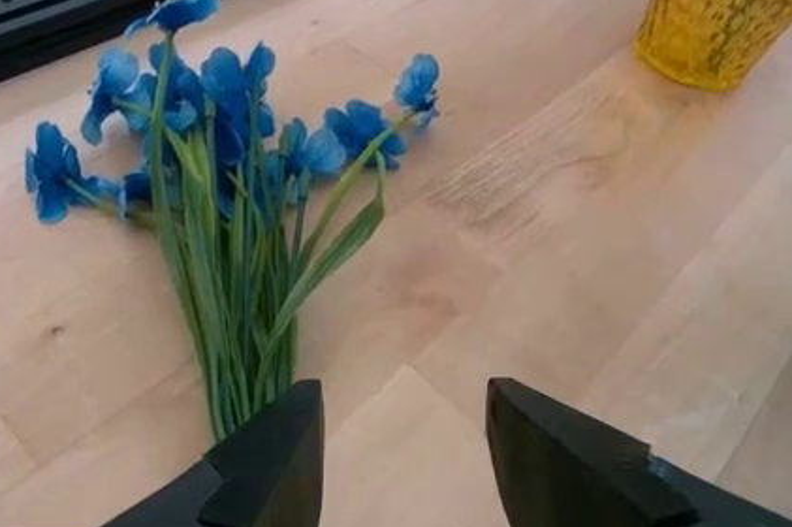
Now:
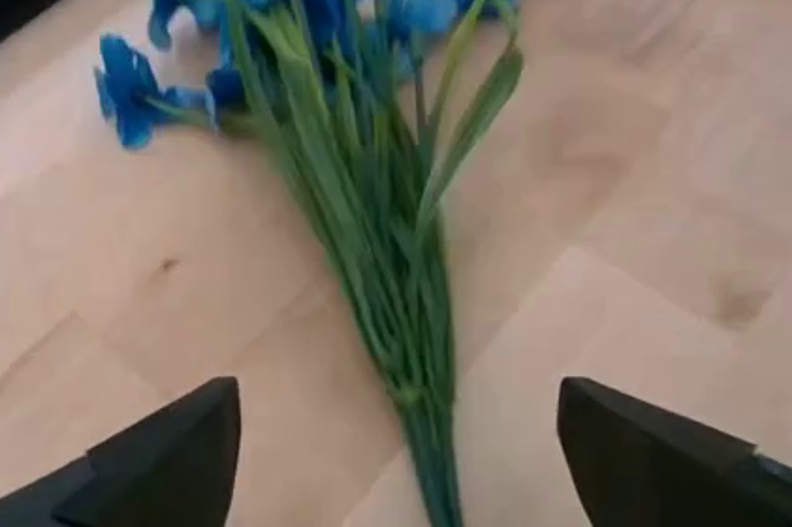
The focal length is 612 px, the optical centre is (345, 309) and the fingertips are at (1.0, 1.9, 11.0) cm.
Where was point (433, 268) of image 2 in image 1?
[281, 369]
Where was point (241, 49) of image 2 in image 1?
[156, 159]
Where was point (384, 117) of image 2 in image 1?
[267, 235]
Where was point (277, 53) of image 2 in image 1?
[183, 170]
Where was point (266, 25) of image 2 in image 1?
[179, 145]
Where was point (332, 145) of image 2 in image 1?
[214, 252]
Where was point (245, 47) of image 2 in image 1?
[159, 158]
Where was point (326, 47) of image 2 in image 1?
[229, 170]
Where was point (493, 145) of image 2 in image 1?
[356, 274]
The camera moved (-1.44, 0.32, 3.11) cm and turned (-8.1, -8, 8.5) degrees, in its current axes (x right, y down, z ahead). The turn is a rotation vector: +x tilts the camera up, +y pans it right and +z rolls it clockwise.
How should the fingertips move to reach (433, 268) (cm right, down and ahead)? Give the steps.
Match in image 1: (281, 369)
Lens distortion: small
With the camera's turn undone = (281, 369) rotated by (8.1, 8, -8.5) degrees = (370, 285)
Parallax in x = 370 - 433 = -63 px
Pixels from centre = 370 - 345 = 25 px
Depth = (focal length * move right - pixels from centre * move ahead) / parallax = (612 * (-1.44) - 25 * 3.11) / (-63) = (-881.28 - 77.75) / (-63) = -959.03 / (-63) = 15.2 cm
Right of the camera = (x - centre x) * depth / focal length = (433 - 345) * 15.2 / 612 = 2.2 cm
Down from the camera = (y - centre y) * depth / focal length = (268 - 309) * 15.2 / 612 = -1.0 cm
Offset = (right, down, depth) - fingertips = (2.2, -1.0, 15.2) - (1.0, 1.9, 11.0) = (1.2, -2.9, 4.2) cm
Between the fingers? no
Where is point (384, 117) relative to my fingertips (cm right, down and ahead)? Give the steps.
Match in image 1: (267, 235)
Lens distortion: small
With the camera's turn undone = (267, 235) rotated by (8.1, 8, -8.5) degrees = (335, 153)
Parallax in x = 335 - 384 = -49 px
Pixels from centre = 335 - 345 = -10 px
Depth = (focal length * move right - pixels from centre * move ahead) / parallax = (612 * (-1.44) - (-10) * 3.11) / (-49) = (-881.28 - (-31.1)) / (-49) = -850.18 / (-49) = 17.4 cm
Right of the camera = (x - centre x) * depth / focal length = (384 - 345) * 17.4 / 612 = 1.1 cm
Down from the camera = (y - centre y) * depth / focal length = (117 - 309) * 17.4 / 612 = -5.5 cm
Offset = (right, down, depth) - fingertips = (1.1, -5.5, 17.4) - (1.0, 1.9, 11.0) = (0.1, -7.4, 6.4) cm
Between the fingers? no
